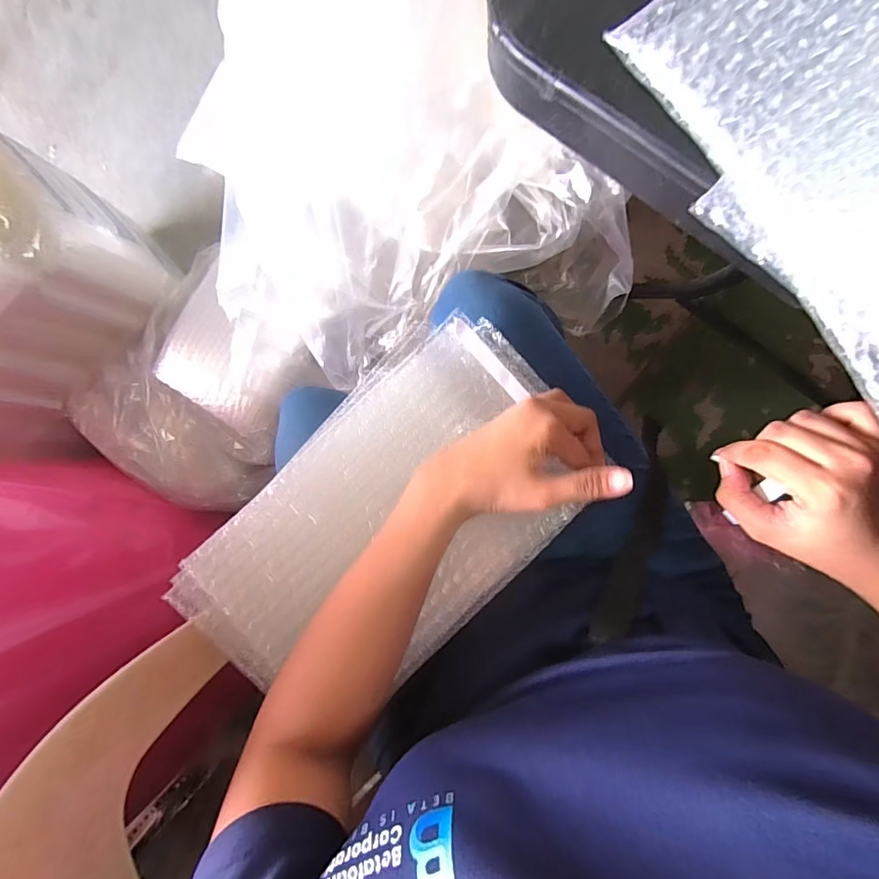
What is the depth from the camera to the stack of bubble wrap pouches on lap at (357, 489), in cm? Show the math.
Opposite edges: (536, 376), (240, 673)
Actual size across the line of sight ≈ 34.3 cm
Size in the image = √((536 − 240)² + (673 − 376)²) = 419 px
Focal length ≈ 470 px
Distance = focal length × actual size ÷ size in the image = 470 × 34.3 ÷ 419 = 38.5 cm
